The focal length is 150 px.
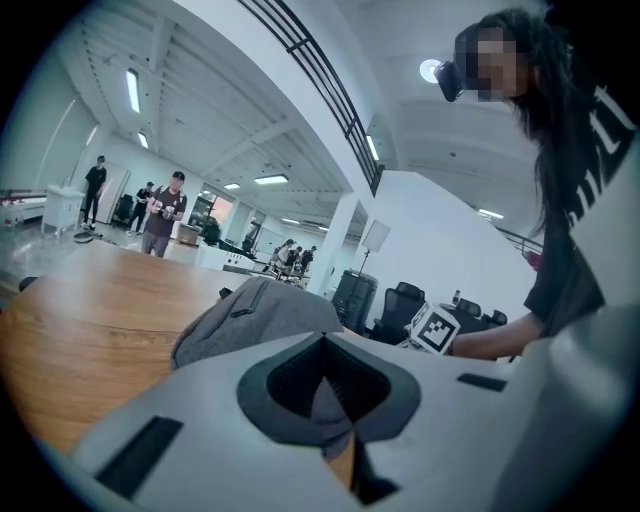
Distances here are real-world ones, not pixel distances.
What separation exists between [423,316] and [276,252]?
12.924 feet

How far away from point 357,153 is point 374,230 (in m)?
1.73

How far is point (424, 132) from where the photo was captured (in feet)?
10.43

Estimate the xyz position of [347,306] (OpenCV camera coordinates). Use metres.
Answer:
(0.380, 0.765, 2.252)

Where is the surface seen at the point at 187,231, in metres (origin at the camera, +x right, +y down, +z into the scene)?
(-4.646, -0.883, 4.127)

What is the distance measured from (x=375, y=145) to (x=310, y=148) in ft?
10.37

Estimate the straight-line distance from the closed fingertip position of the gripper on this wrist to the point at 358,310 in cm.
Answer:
234.5

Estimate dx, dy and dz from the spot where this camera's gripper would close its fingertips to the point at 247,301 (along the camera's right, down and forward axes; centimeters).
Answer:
(-15.1, 3.1, 15.3)

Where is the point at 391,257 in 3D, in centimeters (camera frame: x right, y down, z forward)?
(133.5, 0.7, 279.0)

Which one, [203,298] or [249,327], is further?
[203,298]

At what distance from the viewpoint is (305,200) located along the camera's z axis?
413.3 centimetres

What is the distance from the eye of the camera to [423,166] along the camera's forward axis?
14.797 ft

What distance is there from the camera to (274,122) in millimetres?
1708

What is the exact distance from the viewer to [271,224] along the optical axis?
505.6 cm

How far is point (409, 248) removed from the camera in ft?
8.80

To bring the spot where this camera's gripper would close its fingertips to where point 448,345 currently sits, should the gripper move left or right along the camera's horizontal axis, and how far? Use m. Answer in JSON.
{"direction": "right", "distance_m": 0.203}

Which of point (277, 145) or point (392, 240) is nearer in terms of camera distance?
point (277, 145)

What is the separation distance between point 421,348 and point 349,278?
2.17 metres

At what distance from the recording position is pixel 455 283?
216.5cm

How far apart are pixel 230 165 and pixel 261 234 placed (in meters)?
2.28

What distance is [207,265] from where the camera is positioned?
316.6 centimetres

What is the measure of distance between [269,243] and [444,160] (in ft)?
21.76

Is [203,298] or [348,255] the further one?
[348,255]

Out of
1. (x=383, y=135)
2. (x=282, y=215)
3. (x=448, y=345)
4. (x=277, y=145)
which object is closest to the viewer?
(x=448, y=345)

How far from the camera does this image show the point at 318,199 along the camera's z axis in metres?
3.65

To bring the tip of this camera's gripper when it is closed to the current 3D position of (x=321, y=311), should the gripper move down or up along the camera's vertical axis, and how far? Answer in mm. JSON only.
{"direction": "down", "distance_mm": 77}

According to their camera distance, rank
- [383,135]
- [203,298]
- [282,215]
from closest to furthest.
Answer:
[203,298], [383,135], [282,215]
